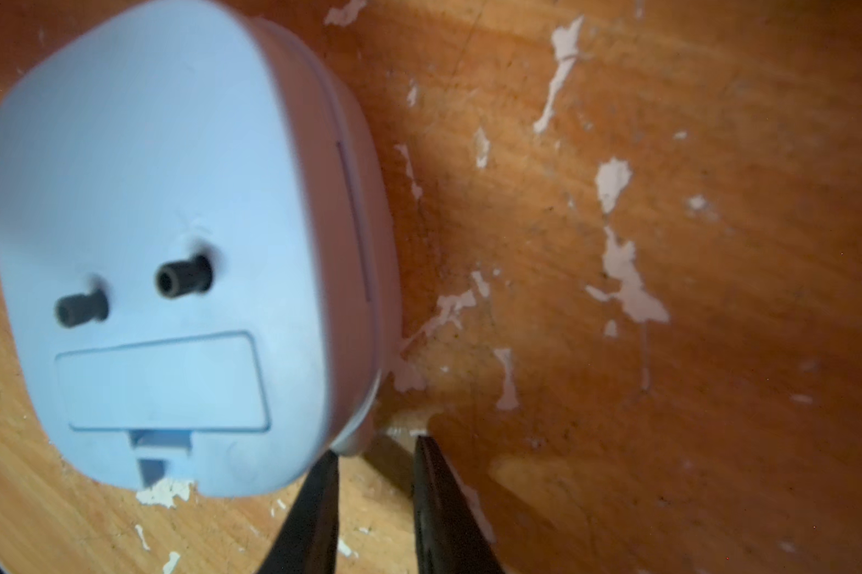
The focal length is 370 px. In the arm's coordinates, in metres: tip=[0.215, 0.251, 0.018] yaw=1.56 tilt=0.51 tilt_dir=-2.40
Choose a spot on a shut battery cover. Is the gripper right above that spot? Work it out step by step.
Shut battery cover: pixel (163, 380)
Spot straight below the gripper: (389, 447)
Error right in the image ~ -0.036 m
Error up in the image ~ 0.027 m
Image right, in the arm's axes = (cos(yaw), sin(yaw)) = (cos(1.56), sin(1.56)) = (0.011, 1.000)
Image up, in the arm's axes = (-sin(yaw), cos(yaw)) = (-1.000, 0.011)
Move = error right * image right + error up * image up = -0.036 * (0.011, 1.000) + 0.027 * (-1.000, 0.011) = (-0.027, -0.036) m
New position = tip + move = (0.215, 0.251) + (-0.027, -0.036) = (0.188, 0.215) m
Distance to move = sqrt((-0.027)**2 + (-0.036)**2) = 0.045 m
Lined up (within 0.02 m)? 0.045 >= 0.02, so no
